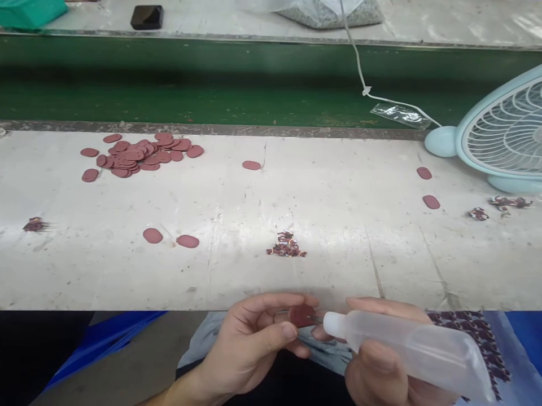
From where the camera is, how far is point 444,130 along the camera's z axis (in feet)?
1.092

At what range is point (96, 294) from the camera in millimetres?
250

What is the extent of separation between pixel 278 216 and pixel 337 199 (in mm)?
114

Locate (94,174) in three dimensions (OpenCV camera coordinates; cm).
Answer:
(-32.9, -7.0, 32.5)

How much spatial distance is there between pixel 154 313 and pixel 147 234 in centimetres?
81.5

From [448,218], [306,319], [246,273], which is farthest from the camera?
[448,218]

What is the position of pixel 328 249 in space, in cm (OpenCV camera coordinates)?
(9.3, 10.1, 28.4)

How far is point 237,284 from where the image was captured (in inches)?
10.18

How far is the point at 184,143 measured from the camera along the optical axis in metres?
0.345

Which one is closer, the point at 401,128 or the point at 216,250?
the point at 216,250

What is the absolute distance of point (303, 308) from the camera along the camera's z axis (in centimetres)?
17.4

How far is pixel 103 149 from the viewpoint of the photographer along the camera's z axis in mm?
339

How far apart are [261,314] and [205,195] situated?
0.805 feet

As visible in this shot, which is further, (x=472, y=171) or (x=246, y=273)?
(x=472, y=171)

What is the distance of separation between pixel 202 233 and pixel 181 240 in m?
0.035

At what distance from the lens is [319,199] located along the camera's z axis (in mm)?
319

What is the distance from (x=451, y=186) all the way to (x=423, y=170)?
65mm

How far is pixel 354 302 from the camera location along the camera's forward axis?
0.138 metres

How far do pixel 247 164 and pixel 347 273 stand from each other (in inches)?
11.83

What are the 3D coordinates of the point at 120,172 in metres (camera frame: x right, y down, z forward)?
(-0.276, -0.074, 0.321)

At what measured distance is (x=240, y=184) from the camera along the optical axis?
12.69 inches

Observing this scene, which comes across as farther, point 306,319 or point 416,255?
point 416,255

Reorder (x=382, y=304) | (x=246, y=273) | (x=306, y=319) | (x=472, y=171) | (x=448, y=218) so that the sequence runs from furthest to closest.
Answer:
(x=472, y=171) → (x=448, y=218) → (x=246, y=273) → (x=306, y=319) → (x=382, y=304)
